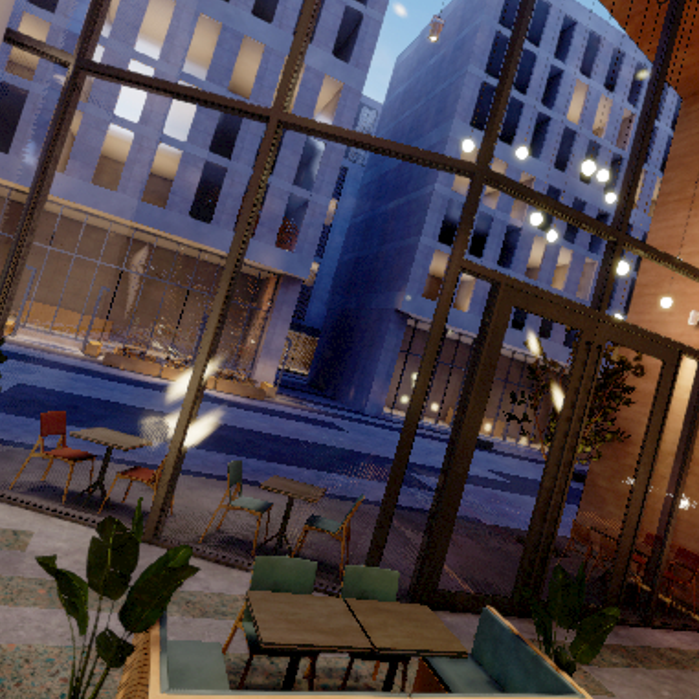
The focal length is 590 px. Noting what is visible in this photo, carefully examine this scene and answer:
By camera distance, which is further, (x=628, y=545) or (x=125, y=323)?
(x=125, y=323)

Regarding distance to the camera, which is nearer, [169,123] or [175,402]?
[175,402]

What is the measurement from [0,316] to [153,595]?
16.1 feet

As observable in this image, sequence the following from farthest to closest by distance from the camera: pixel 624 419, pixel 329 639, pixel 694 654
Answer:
pixel 624 419 > pixel 694 654 > pixel 329 639

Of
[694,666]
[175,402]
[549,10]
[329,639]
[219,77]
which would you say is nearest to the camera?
[329,639]

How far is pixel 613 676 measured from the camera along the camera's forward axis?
5508 millimetres

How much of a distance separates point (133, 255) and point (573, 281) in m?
25.8

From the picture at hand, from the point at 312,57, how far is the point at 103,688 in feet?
99.3

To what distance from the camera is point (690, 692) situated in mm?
5495

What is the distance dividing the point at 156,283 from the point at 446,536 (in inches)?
1268

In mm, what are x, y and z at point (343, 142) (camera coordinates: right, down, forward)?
(-10, -2226, 6344)

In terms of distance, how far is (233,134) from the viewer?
33320 millimetres

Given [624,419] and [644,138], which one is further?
[624,419]

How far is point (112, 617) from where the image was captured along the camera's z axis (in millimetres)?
4747

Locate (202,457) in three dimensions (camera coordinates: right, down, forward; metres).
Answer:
(-2.85, 2.19, 12.57)

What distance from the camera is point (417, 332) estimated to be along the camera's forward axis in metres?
40.4

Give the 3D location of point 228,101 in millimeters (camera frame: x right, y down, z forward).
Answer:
(-1219, -2628, 6457)

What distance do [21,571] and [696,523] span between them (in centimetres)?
911

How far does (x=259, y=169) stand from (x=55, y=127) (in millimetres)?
2206

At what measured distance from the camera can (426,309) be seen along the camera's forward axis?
3196 cm

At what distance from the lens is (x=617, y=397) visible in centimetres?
927

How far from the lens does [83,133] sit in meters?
26.9

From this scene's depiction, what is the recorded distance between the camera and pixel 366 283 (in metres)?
38.5
